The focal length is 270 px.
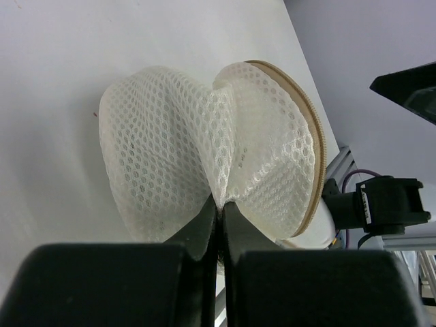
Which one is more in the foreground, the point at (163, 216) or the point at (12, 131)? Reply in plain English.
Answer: The point at (163, 216), I think.
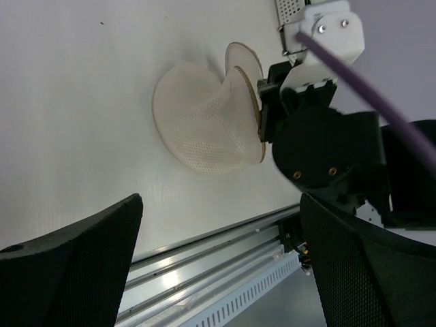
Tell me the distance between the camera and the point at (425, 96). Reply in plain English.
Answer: The depth is 0.707 m.
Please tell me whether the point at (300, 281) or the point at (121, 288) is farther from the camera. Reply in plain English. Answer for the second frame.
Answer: The point at (300, 281) is more distant.
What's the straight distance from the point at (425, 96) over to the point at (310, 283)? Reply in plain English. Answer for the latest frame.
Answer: approx 0.579 m
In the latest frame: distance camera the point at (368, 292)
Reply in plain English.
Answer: Roughly 0.078 m from the viewpoint.
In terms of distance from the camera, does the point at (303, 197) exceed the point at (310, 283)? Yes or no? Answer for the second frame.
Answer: No
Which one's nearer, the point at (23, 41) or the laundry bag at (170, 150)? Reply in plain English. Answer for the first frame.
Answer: The laundry bag at (170, 150), I think.
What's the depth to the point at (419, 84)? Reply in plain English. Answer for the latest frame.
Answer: The camera is 0.714 m from the point at (419, 84).
